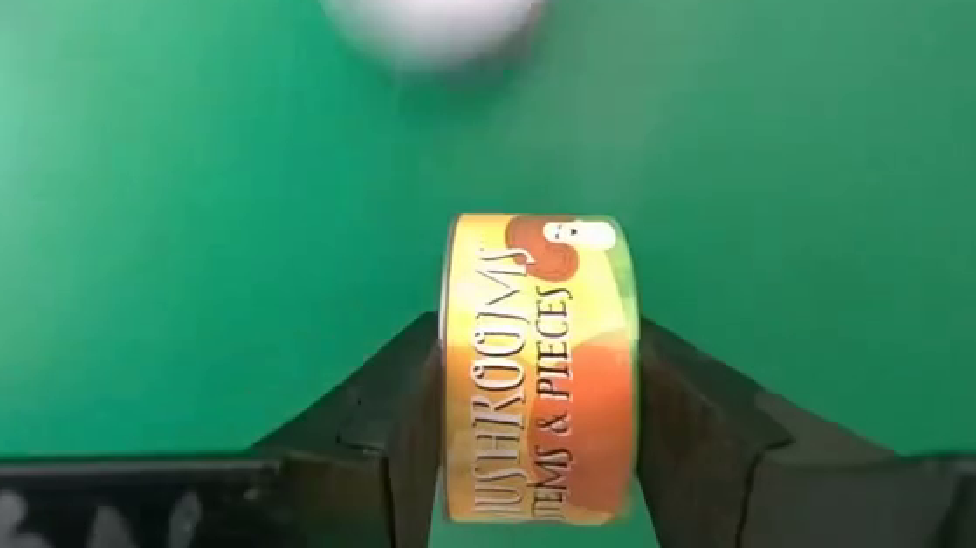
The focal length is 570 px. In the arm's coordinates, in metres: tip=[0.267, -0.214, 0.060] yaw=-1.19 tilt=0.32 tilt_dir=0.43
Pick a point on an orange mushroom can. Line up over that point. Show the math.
Orange mushroom can: at (538, 306)
Spot straight below the gripper: (532, 337)
Error right in the picture ≈ 0.000 m
Error up in the picture ≈ 0.009 m
Picture right, in the arm's axes = (cos(yaw), sin(yaw)) = (cos(-1.19), sin(-1.19)) = (0.372, -0.928)
Picture up, in the arm's axes = (-sin(yaw), cos(yaw)) = (0.928, 0.372)
Move = error right × picture right + error up × picture up = 0.000 × (0.372, -0.928) + 0.009 × (0.928, 0.372) = (0.008, 0.003) m
Goal = tip + move = (0.267, -0.214) + (0.008, 0.003) = (0.275, -0.211) m
Distance to move = √(0.008² + 0.003²) = 0.009 m
Lined up before the move (within 0.02 m)? 0.009 < 0.02, so yes
